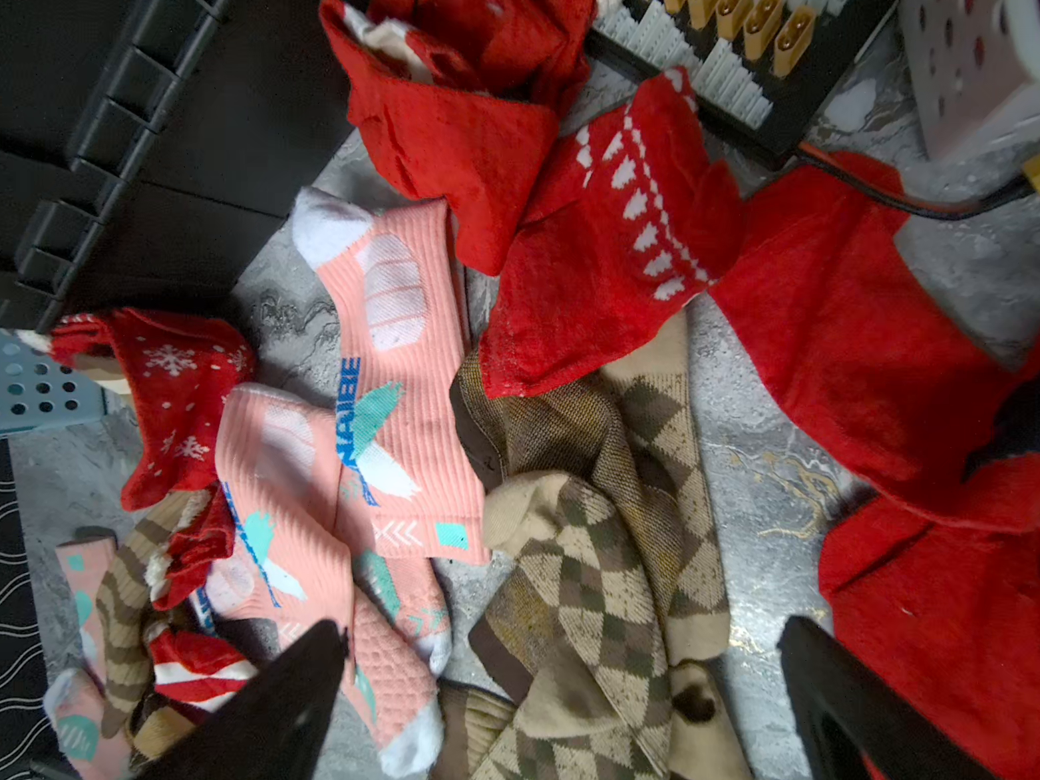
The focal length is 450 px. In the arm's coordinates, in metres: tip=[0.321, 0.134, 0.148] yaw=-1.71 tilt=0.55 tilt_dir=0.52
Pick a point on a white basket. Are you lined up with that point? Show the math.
White basket: at (1002, 84)
Spot straight below the gripper: (662, 505)
Gap right in the picture ≈ 0.095 m
Gap up in the picture ≈ 0.126 m
Picture right, in the arm's axes = (cos(yaw), sin(yaw)) = (cos(-1.71), sin(-1.71)) = (-0.139, -0.990)
Picture up, in the arm's axes = (-sin(yaw), cos(yaw)) = (0.990, -0.139)
Move = gap right × picture right + gap up × picture up = 0.095 × (-0.139, -0.990) + 0.126 × (0.990, -0.139) = (0.112, -0.112) m
New position = tip + move = (0.321, 0.134) + (0.112, -0.112) = (0.433, 0.022) m
Length of the move = √(0.112² + (-0.112)²) = 0.158 m
Lined up (within 0.02 m)? 0.158 ≥ 0.02, so no
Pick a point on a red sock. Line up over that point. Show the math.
Red sock: at (629, 234)
Spot straight below the gripper: (662, 505)
Gap right in the picture ≈ -0.016 m
Gap up in the picture ≈ 0.113 m
Picture right, in the arm's axes = (cos(yaw), sin(yaw)) = (cos(-1.71), sin(-1.71)) = (-0.139, -0.990)
Picture up, in the arm's axes = (-sin(yaw), cos(yaw)) = (0.990, -0.139)
Move = gap right × picture right + gap up × picture up = -0.016 × (-0.139, -0.990) + 0.113 × (0.990, -0.139) = (0.114, 0.000) m
New position = tip + move = (0.321, 0.134) + (0.114, 0.000) = (0.435, 0.134) m
Length of the move = √(0.114² + 0.000²) = 0.114 m
Lined up to begin with (within 0.02 m)? 0.114 ≥ 0.02, so no
